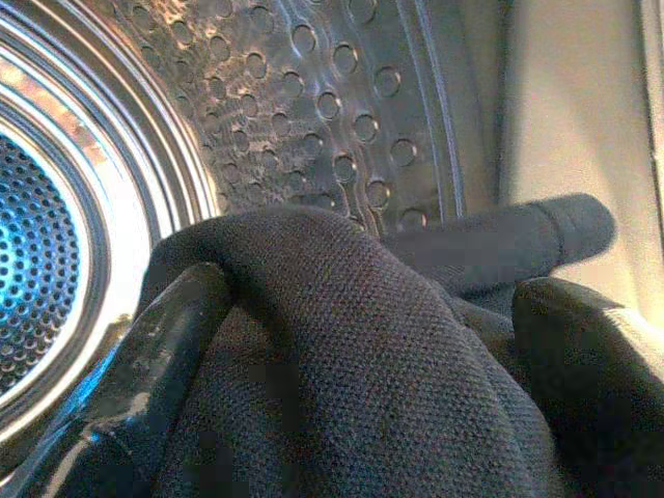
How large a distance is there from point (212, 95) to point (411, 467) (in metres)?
0.448

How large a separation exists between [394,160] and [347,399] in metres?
0.260

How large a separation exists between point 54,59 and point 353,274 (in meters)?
0.497

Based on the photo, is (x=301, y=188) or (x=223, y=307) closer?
(x=223, y=307)

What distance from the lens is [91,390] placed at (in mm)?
62

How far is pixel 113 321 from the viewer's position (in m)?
0.485

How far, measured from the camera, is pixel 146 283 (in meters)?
0.112

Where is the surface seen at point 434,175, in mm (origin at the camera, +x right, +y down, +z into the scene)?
(67, -51, 284)

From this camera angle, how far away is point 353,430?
63mm

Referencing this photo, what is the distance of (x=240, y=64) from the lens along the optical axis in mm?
395

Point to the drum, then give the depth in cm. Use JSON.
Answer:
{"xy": [301, 103], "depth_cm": 36.4}

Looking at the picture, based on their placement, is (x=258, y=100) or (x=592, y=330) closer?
(x=592, y=330)

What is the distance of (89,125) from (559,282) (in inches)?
20.41

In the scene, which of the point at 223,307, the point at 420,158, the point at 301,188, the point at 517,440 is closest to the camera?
the point at 517,440

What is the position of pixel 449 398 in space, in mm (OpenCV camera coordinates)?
(18, 23, 65)

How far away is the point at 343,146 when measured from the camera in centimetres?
34.3

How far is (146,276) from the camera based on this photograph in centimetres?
11.3

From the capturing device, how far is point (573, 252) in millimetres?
127
